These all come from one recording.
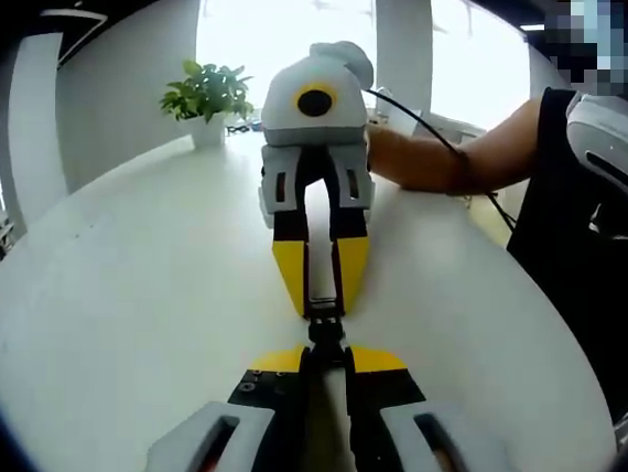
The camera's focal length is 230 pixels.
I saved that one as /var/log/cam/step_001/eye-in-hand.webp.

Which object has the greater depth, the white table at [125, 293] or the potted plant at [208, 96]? The potted plant
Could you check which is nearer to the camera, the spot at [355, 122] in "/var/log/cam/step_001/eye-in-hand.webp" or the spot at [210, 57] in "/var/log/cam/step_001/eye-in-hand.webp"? The spot at [355, 122] in "/var/log/cam/step_001/eye-in-hand.webp"
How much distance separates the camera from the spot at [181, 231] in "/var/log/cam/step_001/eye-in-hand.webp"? ~25.7 cm
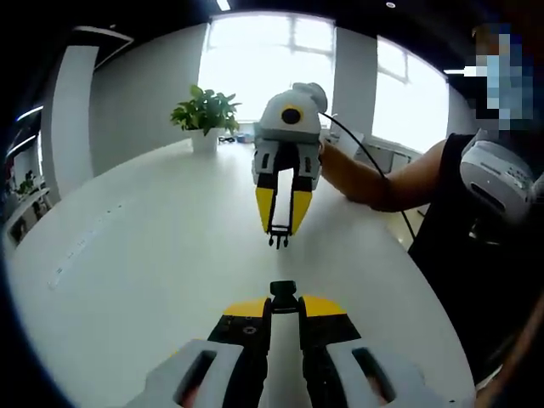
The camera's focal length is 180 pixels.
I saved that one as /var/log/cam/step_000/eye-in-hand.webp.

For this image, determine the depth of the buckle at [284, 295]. ~12.7 cm
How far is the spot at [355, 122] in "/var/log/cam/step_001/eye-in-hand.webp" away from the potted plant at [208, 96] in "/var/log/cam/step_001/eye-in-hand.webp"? ~75.0 cm
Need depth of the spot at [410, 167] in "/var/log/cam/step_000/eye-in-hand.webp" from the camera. ~32.2 cm
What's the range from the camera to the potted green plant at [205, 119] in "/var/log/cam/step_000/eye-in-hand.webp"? ~70.0 cm
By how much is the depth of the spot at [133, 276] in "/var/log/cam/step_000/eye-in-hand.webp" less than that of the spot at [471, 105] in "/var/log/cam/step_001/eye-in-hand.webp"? 171.6 cm
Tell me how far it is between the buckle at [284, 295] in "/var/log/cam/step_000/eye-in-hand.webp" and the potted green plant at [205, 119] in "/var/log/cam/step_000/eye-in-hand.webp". ~83.5 cm
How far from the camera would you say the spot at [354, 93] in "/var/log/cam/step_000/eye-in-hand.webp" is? ~180.7 cm
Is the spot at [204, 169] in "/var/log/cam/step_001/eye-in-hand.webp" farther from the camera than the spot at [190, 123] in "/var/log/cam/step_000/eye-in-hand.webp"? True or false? False
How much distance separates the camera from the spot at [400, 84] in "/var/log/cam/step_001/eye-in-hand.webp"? ~181.3 cm
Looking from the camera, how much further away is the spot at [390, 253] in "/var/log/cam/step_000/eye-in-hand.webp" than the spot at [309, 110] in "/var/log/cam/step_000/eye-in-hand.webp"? ~5.0 cm
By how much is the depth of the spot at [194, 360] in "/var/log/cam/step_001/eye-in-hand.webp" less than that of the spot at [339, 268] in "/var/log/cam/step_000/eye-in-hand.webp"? 10.3 cm
